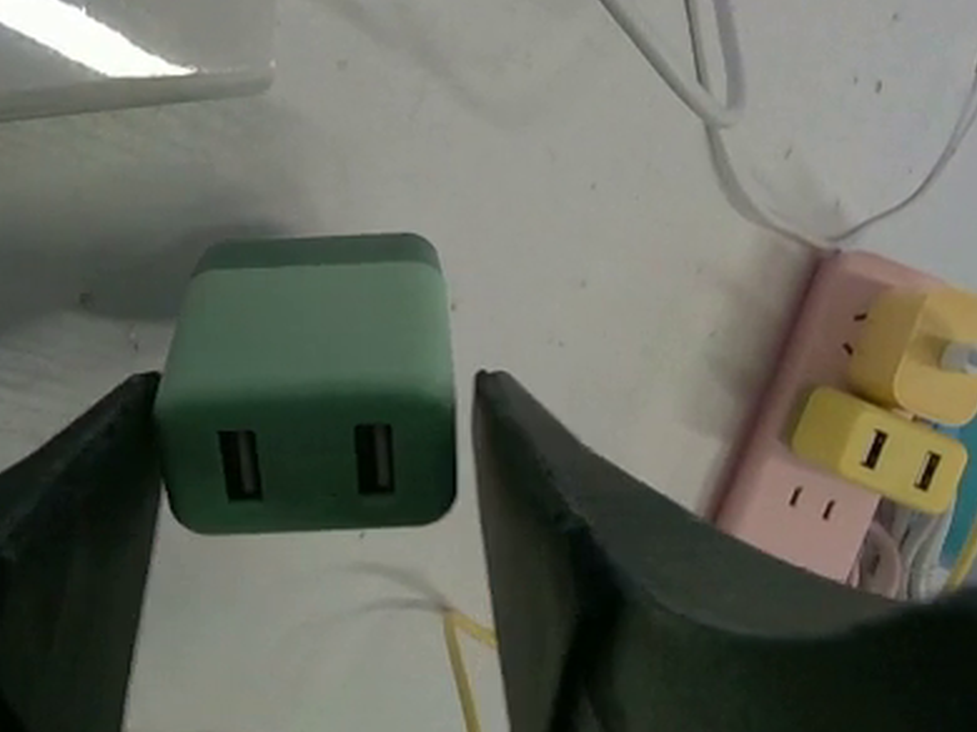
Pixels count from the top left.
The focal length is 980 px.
> In terms of horizontal position, is the pink power strip to the right of the gripper? Write 1 for yes and 0 for no.
1
> Taking the yellow USB cube at pixel [888, 452] as reference, does the green USB cube at pixel [306, 387] lie to the right or left of it in the picture?
left
> Down or up: in the picture, where is the green USB cube at pixel [306, 387] compared with the pink power strip?
up
> Would getting the green USB cube at pixel [306, 387] to the pink power strip involve moving it closer to the camera or farther from the camera?
farther
> With the yellow USB cube at pixel [888, 452] as the destination, does the green USB cube at pixel [306, 387] travel closer to the camera or farther from the camera?
farther
